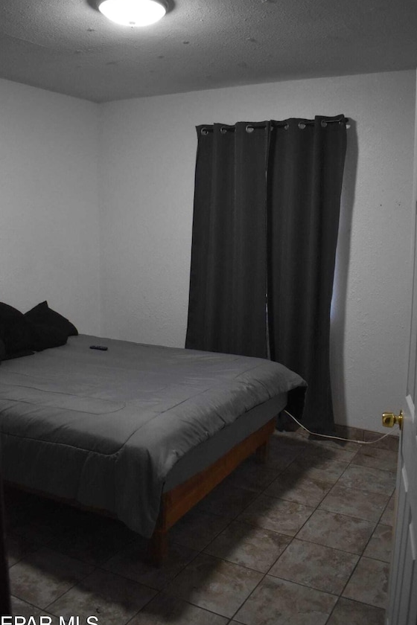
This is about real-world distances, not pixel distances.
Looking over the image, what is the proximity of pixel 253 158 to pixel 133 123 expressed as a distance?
1276 millimetres

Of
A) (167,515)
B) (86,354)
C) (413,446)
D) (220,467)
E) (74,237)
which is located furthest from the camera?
(74,237)

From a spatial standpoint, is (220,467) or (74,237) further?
(74,237)

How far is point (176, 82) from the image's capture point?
4115 mm

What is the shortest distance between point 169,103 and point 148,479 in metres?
3.33

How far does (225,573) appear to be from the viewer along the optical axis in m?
2.51

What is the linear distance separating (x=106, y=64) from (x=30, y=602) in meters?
3.17

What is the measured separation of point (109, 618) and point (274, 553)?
85 cm

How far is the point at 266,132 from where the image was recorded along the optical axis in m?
4.06

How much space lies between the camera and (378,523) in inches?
115

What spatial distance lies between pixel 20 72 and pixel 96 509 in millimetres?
3060

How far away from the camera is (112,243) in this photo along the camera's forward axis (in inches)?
199

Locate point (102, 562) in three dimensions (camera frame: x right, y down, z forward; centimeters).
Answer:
(-49, 116, 257)

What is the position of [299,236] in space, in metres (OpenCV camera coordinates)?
(0.68, -0.56, 4.04)

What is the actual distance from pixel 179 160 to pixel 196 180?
297mm

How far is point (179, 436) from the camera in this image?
249 centimetres

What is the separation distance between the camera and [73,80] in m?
4.11

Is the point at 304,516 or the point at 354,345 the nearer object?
the point at 304,516

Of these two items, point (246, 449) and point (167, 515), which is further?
point (246, 449)

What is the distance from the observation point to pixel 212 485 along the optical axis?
9.56 feet

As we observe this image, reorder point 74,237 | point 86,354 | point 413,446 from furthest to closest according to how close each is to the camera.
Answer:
point 74,237, point 86,354, point 413,446

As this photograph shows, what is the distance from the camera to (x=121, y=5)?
2.52 meters

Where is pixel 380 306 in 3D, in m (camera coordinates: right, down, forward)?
(1.24, -0.05, 3.91)
